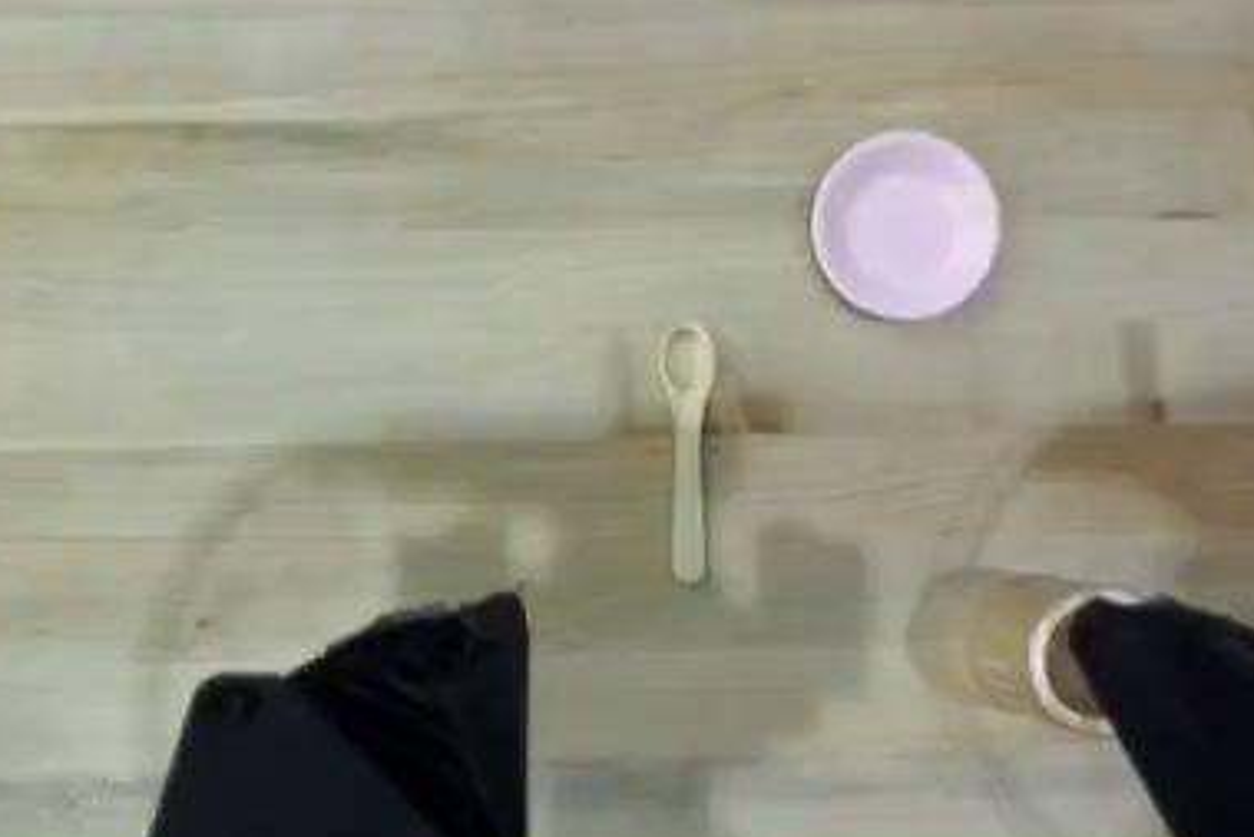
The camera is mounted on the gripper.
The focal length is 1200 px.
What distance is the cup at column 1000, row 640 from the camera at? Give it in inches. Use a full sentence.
Relative to the camera, the cup at column 1000, row 640 sits at a depth of 19.1 in.
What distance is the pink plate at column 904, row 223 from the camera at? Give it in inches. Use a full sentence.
Relative to the camera, the pink plate at column 904, row 223 sits at a depth of 20.1 in.
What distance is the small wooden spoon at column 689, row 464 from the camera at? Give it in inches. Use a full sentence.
Relative to the camera, the small wooden spoon at column 689, row 464 sits at a depth of 20.0 in.
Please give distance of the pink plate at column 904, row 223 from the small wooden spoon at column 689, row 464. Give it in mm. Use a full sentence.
The distance of the pink plate at column 904, row 223 from the small wooden spoon at column 689, row 464 is about 137 mm.
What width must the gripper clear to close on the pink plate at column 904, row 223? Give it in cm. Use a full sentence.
Width-wise, the pink plate at column 904, row 223 comes in at 7.9 cm.
